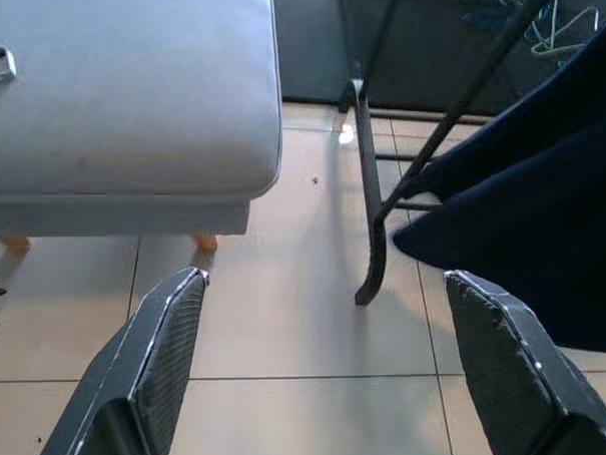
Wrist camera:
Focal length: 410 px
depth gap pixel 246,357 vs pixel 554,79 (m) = 0.32
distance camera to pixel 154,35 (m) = 0.50
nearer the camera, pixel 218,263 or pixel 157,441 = pixel 157,441
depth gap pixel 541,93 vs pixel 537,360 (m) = 0.32
